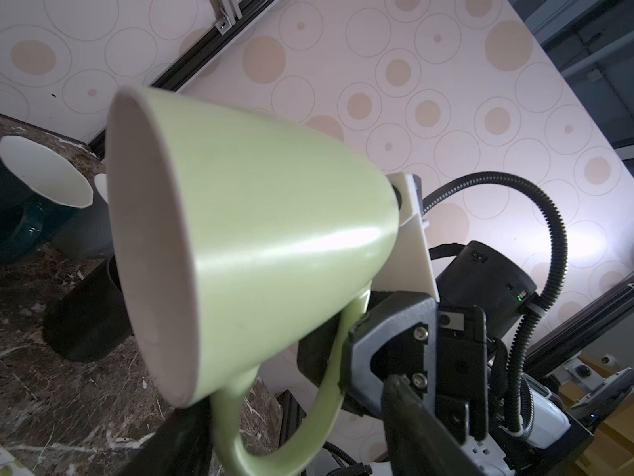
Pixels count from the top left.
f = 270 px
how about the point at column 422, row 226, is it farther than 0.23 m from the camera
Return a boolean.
False
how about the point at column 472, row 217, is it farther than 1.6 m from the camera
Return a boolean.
False
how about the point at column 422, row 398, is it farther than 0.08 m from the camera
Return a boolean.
True
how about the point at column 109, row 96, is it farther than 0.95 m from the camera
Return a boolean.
False
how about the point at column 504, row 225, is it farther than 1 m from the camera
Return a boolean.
False
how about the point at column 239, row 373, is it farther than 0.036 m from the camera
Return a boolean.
True
